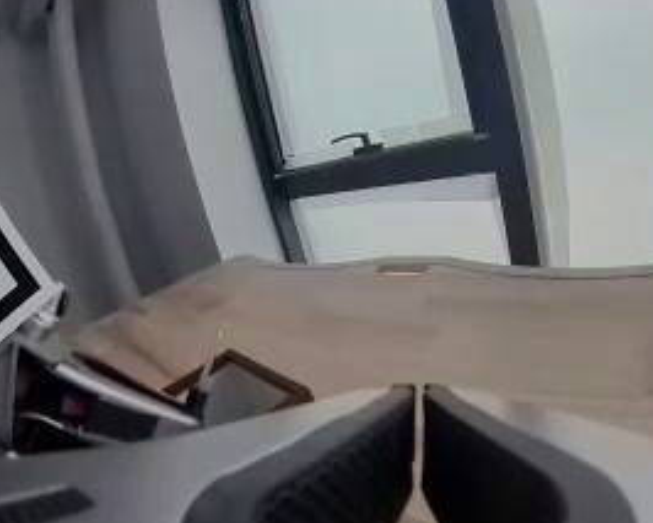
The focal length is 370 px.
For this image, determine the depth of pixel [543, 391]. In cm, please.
29.1
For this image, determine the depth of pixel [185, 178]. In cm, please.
129.0
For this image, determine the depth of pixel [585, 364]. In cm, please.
29.6
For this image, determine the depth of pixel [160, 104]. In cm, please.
124.7
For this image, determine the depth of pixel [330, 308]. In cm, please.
62.5
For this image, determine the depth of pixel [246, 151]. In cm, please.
135.9
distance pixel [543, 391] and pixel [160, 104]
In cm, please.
140.6
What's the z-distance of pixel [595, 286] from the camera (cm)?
39.9
